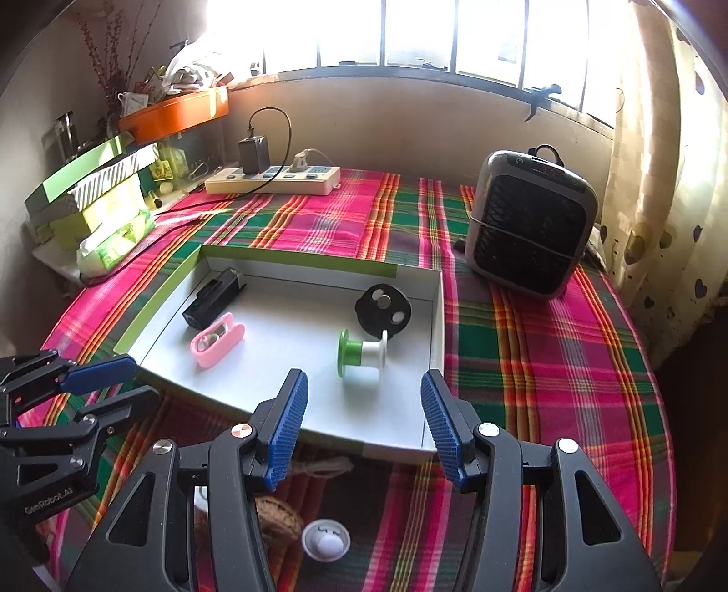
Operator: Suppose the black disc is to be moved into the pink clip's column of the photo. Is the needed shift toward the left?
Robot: yes
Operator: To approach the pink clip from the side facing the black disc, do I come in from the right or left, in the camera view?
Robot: right
